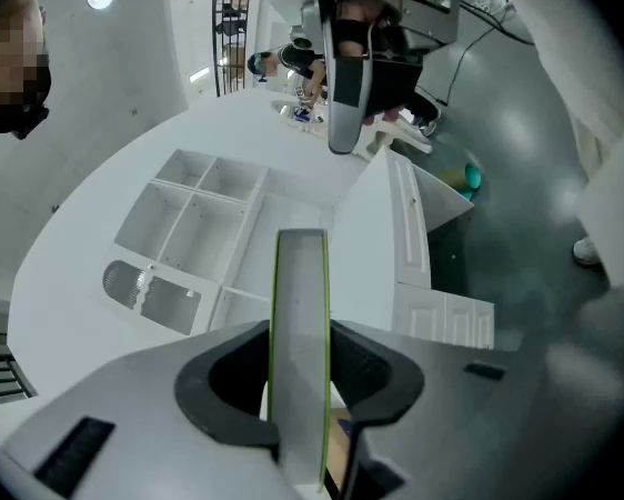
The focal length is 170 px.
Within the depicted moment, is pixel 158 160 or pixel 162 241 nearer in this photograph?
pixel 162 241

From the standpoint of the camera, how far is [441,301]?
0.48 meters

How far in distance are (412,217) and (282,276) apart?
1.989 feet

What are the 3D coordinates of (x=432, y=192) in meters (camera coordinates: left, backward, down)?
(-0.700, -0.831, -0.316)

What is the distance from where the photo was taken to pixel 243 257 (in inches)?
37.03

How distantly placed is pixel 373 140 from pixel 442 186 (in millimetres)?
976

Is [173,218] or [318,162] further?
[318,162]

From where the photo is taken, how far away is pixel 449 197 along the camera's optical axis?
82.8 cm

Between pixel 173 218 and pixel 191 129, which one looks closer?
pixel 173 218

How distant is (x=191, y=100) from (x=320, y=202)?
3.88m

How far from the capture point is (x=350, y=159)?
149.0 centimetres

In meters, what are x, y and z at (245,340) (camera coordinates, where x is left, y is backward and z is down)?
(0.034, -0.079, 0.048)

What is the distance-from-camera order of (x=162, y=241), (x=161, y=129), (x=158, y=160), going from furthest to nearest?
(x=161, y=129)
(x=158, y=160)
(x=162, y=241)

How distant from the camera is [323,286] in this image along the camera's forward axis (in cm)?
10.7

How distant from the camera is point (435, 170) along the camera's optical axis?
1248 millimetres

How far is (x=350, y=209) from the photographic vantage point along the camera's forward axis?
0.91m

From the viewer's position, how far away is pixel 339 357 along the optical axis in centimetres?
9.1

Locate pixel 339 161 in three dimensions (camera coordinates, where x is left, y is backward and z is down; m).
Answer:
(-0.265, -1.437, -0.819)

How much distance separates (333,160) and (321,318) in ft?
5.22

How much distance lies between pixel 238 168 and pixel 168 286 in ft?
2.52

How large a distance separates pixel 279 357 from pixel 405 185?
0.74m

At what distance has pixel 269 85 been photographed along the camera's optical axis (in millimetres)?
1893

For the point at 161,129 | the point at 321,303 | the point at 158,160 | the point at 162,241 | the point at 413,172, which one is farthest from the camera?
the point at 161,129
